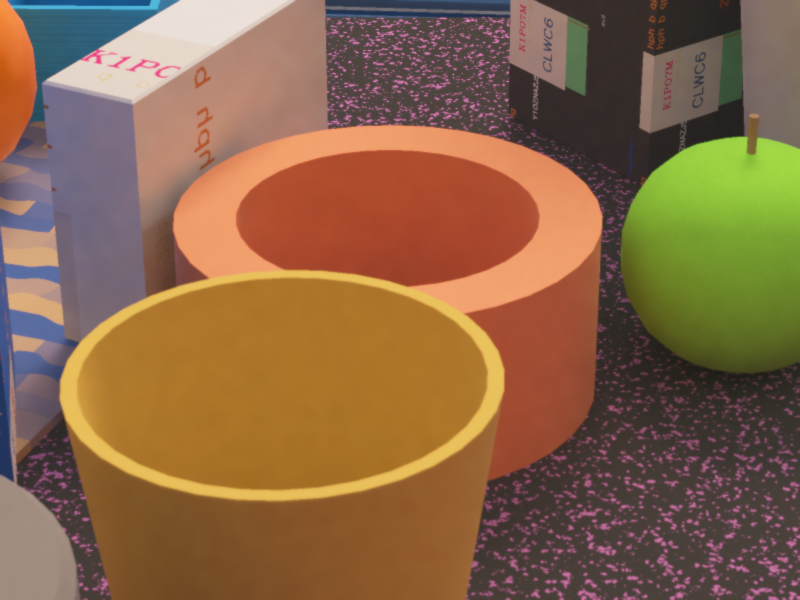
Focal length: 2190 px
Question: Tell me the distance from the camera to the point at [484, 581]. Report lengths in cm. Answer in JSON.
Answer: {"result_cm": 49.5}

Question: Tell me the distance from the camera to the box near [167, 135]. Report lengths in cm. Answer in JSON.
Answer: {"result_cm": 55.5}

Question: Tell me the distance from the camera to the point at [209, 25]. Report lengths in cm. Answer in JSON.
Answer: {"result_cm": 58.0}

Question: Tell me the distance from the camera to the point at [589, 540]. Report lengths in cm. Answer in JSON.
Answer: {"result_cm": 50.9}

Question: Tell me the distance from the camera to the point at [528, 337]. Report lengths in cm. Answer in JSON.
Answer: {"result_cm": 51.8}

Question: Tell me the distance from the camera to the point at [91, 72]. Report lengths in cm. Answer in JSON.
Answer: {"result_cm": 55.3}

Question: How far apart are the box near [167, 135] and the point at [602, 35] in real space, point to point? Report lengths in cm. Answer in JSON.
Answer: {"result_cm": 16.7}

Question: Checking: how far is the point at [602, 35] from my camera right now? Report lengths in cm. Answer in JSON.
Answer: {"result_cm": 66.4}

